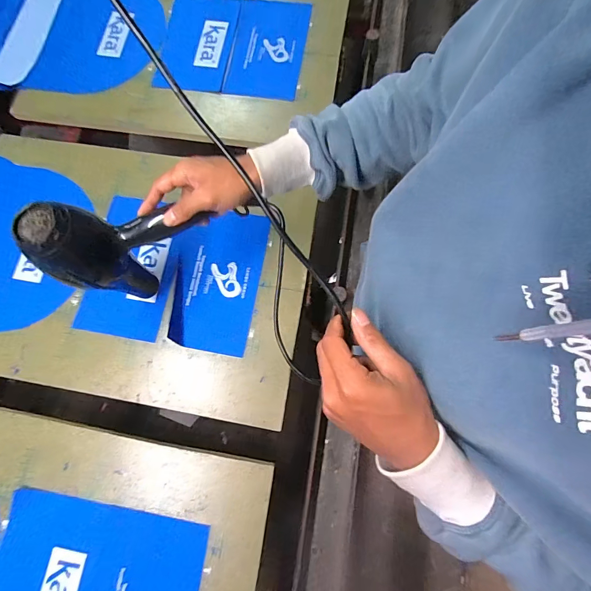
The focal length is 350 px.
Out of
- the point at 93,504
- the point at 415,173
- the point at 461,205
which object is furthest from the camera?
the point at 93,504

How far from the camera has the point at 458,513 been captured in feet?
0.946

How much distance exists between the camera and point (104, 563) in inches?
19.24

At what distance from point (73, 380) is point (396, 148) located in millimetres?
576

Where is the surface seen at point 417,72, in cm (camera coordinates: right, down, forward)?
(11.8, -21.8, 34.1)

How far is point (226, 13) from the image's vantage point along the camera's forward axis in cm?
68.1

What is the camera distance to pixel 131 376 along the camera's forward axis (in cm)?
54.5

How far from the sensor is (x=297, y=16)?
69.6 cm

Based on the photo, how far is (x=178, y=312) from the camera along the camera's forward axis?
0.567m

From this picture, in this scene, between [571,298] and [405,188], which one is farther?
[405,188]

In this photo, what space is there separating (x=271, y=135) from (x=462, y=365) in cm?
55.7

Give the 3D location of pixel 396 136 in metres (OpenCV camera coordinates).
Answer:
(0.104, -0.168, 0.367)

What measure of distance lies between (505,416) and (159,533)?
1.663 ft

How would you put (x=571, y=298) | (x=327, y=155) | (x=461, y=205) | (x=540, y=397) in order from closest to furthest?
(x=571, y=298), (x=540, y=397), (x=461, y=205), (x=327, y=155)

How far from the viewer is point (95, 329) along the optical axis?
0.561m

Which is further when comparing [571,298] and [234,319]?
[234,319]

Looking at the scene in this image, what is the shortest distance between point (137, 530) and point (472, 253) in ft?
1.886

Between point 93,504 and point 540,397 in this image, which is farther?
point 93,504

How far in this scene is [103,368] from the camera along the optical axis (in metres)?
0.545

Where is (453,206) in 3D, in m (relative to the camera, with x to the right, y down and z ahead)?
(0.120, -0.069, 0.272)

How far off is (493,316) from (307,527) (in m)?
0.434

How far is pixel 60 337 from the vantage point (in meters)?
0.553

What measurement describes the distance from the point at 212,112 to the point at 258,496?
67.7 cm
